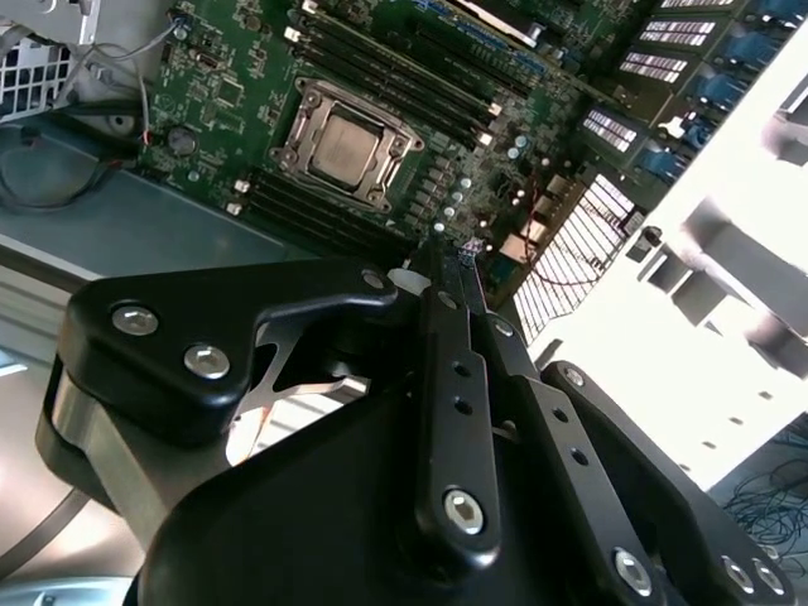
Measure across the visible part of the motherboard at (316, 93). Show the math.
Actual span ≈ 30.1 cm
Edges: (161, 61), (568, 147)
Span in pixels = sqrt((568 - 161)^2 + (147 - 61)^2) = 416 px
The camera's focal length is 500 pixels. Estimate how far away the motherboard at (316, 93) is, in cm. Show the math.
Distance = focal length * actual span / span in pixels = 500 * 30.1 / 416 = 36.2 cm
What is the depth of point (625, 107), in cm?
29.4
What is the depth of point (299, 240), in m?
0.418
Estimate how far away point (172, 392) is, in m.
0.068
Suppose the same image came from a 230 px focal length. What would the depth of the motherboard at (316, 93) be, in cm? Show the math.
Distance = focal length * actual span / span in pixels = 230 * 30.1 / 416 = 16.6 cm
